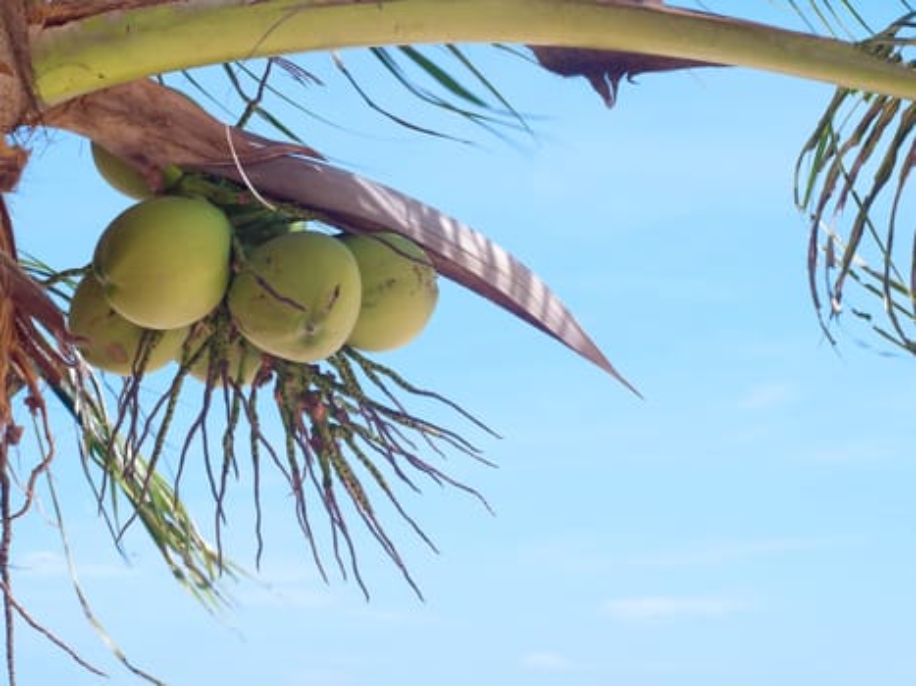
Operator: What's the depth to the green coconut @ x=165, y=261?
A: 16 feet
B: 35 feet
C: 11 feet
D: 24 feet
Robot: C
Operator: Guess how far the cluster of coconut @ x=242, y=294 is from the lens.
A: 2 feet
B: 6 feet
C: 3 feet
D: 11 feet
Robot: D
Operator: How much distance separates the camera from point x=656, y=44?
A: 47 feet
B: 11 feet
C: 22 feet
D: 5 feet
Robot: B
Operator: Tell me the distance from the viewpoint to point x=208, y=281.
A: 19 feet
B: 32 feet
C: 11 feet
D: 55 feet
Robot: C
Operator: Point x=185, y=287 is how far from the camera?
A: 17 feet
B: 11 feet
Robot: B
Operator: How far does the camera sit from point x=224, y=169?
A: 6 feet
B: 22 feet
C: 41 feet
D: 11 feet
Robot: D
